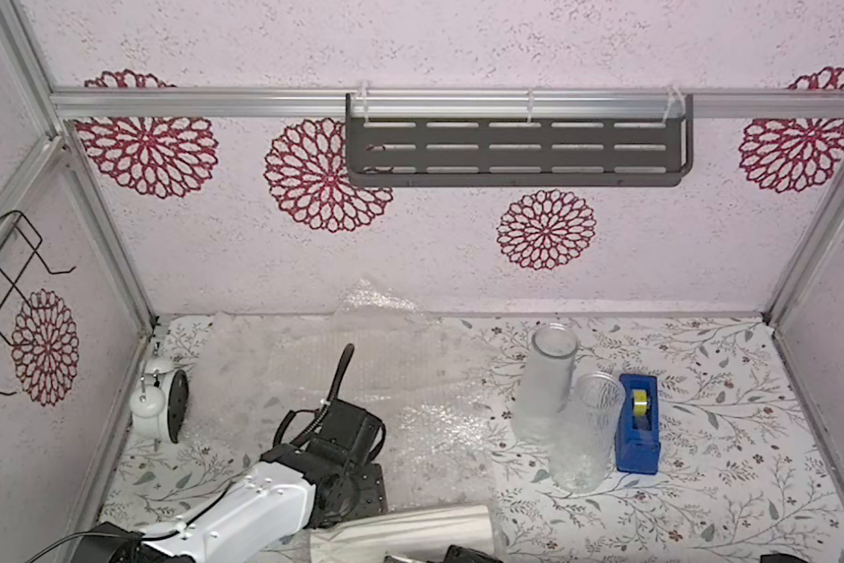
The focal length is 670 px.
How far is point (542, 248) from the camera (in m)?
1.178
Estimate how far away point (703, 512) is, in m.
0.985
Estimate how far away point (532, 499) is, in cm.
99.8
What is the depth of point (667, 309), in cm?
127.6
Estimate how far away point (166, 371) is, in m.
1.004
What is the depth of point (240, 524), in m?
0.549
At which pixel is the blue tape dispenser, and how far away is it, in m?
(637, 446), 0.981 m
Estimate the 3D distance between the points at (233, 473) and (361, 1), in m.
0.690
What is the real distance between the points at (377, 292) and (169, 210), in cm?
37.4
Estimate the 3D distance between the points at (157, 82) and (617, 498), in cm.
89.5
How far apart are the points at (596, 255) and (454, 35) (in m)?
0.464
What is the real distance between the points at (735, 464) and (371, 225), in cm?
70.3
